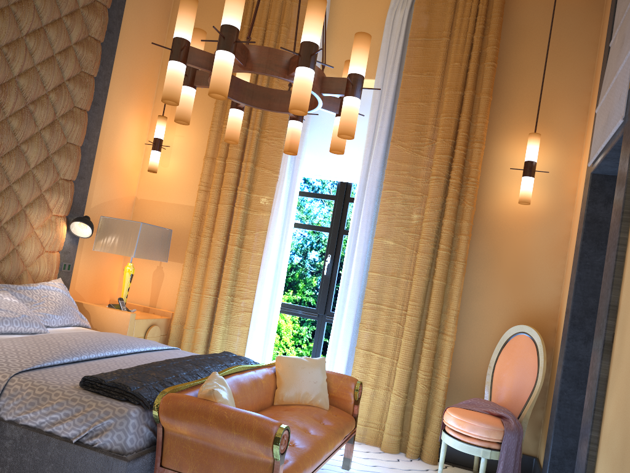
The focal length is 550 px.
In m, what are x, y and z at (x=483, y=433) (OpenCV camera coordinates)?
(1.09, 1.19, 3.51)

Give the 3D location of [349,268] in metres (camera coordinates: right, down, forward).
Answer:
(0.29, 0.17, 4.54)

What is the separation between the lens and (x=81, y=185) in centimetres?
456

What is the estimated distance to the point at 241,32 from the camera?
4987 mm

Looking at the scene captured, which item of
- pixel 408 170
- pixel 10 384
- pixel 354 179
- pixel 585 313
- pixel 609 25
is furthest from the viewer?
pixel 354 179

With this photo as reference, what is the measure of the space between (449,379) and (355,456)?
0.96 m

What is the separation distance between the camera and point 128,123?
5088mm

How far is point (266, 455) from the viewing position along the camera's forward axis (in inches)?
88.4

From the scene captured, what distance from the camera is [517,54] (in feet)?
14.4

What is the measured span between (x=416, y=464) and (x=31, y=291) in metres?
3.08

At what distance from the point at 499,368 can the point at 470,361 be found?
27cm

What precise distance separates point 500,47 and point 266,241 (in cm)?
250

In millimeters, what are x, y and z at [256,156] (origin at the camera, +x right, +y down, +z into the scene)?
(-515, -813, 4831)

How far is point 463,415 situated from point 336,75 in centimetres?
301

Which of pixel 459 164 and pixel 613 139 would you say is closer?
pixel 613 139

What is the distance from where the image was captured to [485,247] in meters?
4.31

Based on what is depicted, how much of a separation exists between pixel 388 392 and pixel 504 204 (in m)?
1.74

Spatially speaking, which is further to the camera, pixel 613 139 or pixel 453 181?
pixel 453 181

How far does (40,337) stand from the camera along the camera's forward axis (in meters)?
3.20

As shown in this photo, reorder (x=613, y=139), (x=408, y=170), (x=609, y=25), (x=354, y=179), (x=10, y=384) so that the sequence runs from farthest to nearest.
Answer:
(x=354, y=179) → (x=408, y=170) → (x=609, y=25) → (x=613, y=139) → (x=10, y=384)

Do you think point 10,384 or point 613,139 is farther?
point 613,139

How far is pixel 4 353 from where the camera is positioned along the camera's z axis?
9.18 feet

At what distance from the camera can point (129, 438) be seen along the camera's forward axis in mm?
2352
